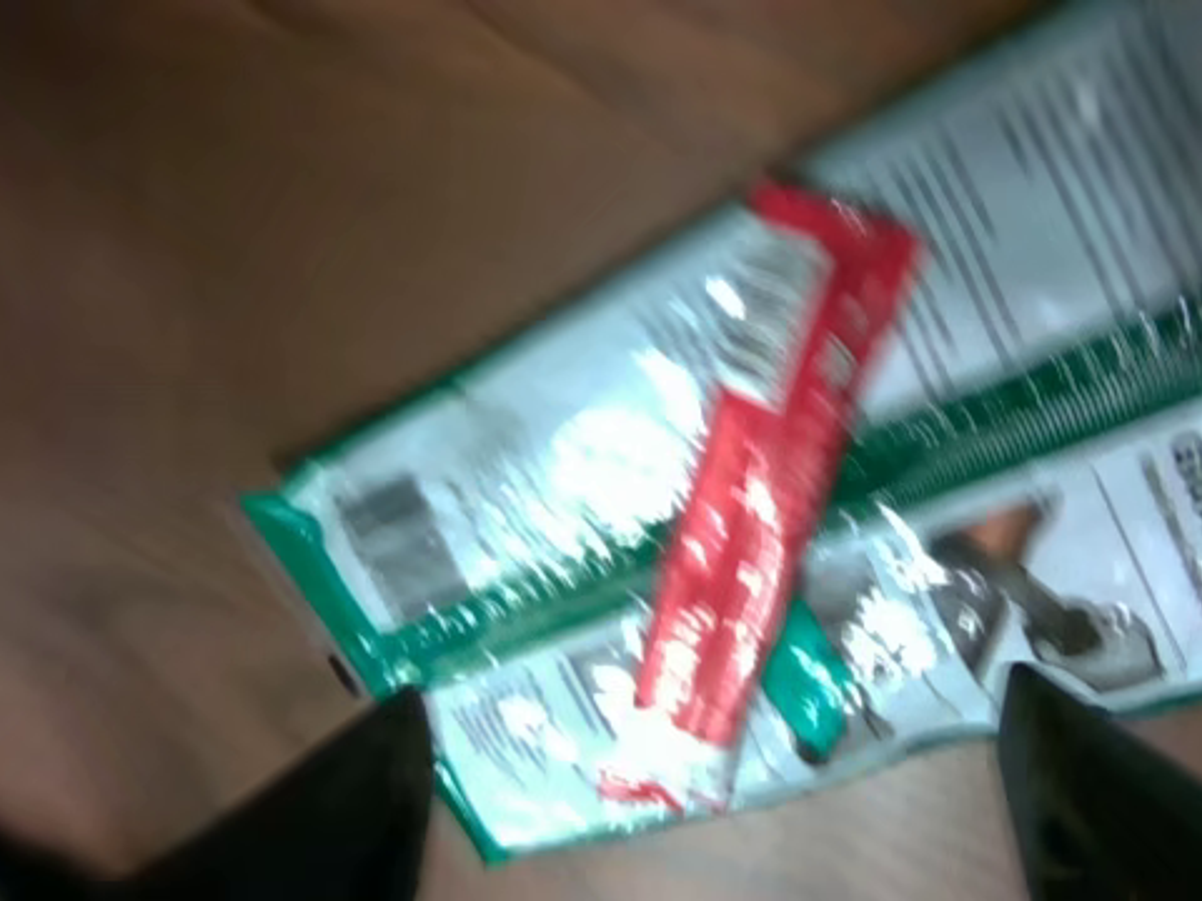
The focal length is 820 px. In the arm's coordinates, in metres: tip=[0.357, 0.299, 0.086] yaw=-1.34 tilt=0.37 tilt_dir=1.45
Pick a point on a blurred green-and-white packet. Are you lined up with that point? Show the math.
Blurred green-and-white packet: pixel (1108, 501)
Where the gripper would land: (843, 492)
Gap right in the picture ≈ 0.052 m
Gap up in the picture ≈ 0.005 m
Picture right, in the arm's axes = (cos(yaw), sin(yaw)) = (cos(-1.34), sin(-1.34)) = (0.229, -0.973)
Picture up, in the arm's axes = (-sin(yaw), cos(yaw)) = (0.973, 0.229)
Move = gap right × picture right + gap up × picture up = 0.052 × (0.229, -0.973) + 0.005 × (0.973, 0.229) = (0.017, -0.049) m
Goal = tip + move = (0.357, 0.299) + (0.017, -0.049) = (0.374, 0.250) m
Length of the move = √(0.017² + (-0.049)²) = 0.052 m
Lined up (within 0.02 m)? 0.052 ≥ 0.02, so no
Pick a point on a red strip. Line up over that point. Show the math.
Red strip: pixel (757, 501)
Where the gripper would land: (843, 492)
Gap right in the picture ≈ -0.018 m
Gap up in the picture ≈ -0.003 m
Picture right, in the arm's axes = (cos(yaw), sin(yaw)) = (cos(-1.34), sin(-1.34)) = (0.229, -0.973)
Picture up, in the arm's axes = (-sin(yaw), cos(yaw)) = (0.973, 0.229)
Move = gap right × picture right + gap up × picture up = -0.018 × (0.229, -0.973) + (-0.003) × (0.973, 0.229) = (-0.007, 0.017) m
Goal = tip + move = (0.357, 0.299) + (-0.007, 0.017) = (0.350, 0.316) m
Length of the move = √((-0.007)² + 0.017²) = 0.018 m
Lined up before moving (within 0.02 m)? 0.018 < 0.02, so yes
